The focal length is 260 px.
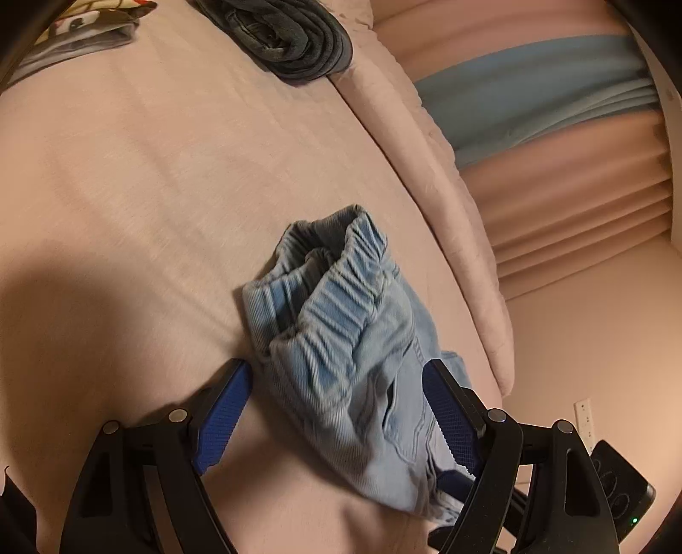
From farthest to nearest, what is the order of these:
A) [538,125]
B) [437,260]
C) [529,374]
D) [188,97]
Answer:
[529,374] → [538,125] → [437,260] → [188,97]

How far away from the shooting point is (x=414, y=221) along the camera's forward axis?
42.6cm

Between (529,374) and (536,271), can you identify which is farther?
(536,271)

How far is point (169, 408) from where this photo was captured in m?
0.081

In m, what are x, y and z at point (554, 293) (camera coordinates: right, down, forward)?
(1.273, 0.018, 1.180)

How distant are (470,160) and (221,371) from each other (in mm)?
1247

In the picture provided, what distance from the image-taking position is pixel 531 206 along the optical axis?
1051 mm

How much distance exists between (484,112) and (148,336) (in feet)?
4.441

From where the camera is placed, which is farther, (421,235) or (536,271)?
(536,271)

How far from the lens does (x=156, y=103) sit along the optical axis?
0.279 feet

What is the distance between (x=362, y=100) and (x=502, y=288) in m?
1.473

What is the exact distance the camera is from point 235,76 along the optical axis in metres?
0.143

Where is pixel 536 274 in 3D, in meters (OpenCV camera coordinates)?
(1.189, -0.095, 1.264)

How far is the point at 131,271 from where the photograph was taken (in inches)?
3.16

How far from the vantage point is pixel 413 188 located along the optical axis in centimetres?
46.4

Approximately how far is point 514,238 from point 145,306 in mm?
1545

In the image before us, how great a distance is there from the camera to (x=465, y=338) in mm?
499
